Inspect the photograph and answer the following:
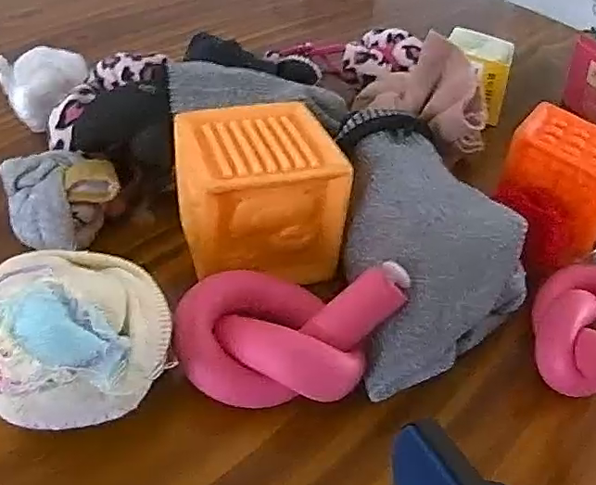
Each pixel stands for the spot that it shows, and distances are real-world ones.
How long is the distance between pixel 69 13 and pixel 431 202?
0.435m

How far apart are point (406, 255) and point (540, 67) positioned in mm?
371

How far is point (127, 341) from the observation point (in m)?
0.149

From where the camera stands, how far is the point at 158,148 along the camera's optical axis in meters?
0.230

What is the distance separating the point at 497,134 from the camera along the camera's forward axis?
1.135 ft

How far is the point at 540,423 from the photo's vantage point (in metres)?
0.185

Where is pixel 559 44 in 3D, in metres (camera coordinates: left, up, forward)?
(-0.286, 0.202, 0.533)

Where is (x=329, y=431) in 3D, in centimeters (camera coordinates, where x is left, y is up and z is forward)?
(-1.2, -6.0, 17.6)

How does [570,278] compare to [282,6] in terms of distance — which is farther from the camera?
[282,6]

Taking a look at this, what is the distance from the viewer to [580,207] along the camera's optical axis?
0.233 metres

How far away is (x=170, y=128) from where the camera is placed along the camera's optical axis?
22.7 centimetres

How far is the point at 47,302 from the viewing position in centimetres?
13.6

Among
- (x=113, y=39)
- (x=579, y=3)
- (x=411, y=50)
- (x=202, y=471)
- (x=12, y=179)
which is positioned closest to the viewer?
(x=202, y=471)

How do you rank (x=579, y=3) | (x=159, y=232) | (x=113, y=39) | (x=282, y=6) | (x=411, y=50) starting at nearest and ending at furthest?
(x=159, y=232) → (x=411, y=50) → (x=113, y=39) → (x=282, y=6) → (x=579, y=3)

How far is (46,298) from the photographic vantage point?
13.6 cm

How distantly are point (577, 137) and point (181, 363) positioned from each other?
0.206m

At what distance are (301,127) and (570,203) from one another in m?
0.126

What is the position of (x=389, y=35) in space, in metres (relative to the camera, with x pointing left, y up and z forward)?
(-0.065, 0.133, 0.354)

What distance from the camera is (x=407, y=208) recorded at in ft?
0.634

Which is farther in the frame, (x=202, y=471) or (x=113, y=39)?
(x=113, y=39)

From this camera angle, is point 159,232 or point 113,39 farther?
point 113,39

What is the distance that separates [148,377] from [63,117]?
0.515 ft

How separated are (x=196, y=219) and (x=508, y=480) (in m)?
0.138
